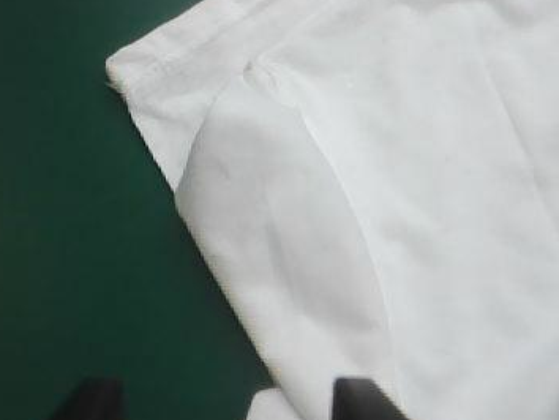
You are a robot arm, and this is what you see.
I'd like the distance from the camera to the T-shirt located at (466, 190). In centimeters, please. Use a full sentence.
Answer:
The z-distance from the camera to the T-shirt located at (466, 190) is 35.1 centimeters.
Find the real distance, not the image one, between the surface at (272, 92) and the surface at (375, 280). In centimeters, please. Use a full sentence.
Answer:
A straight line from the surface at (272, 92) to the surface at (375, 280) would be 10.4 centimeters long.
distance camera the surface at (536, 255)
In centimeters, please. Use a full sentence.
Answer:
The range from the camera to the surface at (536, 255) is 34.0 centimeters.
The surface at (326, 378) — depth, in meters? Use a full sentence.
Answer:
The range from the camera to the surface at (326, 378) is 0.308 meters.
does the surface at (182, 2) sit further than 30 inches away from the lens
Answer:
no
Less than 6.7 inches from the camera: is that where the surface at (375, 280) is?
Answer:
no
